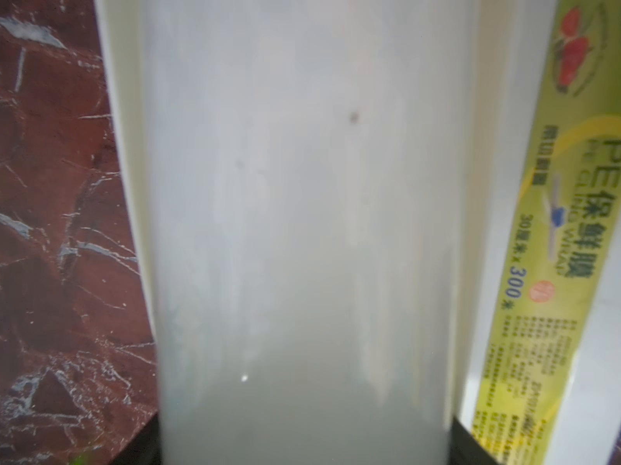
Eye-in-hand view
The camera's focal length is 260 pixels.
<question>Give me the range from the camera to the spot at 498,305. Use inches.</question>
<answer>4.3 in.</answer>
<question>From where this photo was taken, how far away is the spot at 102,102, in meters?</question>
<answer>0.129 m.</answer>
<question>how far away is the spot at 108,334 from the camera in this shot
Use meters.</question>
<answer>0.168 m.</answer>
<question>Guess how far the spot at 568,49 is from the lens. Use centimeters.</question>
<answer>8.3 cm.</answer>
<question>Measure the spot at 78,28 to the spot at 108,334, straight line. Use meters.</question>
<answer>0.163 m.</answer>
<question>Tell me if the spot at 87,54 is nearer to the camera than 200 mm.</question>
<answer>Yes.</answer>
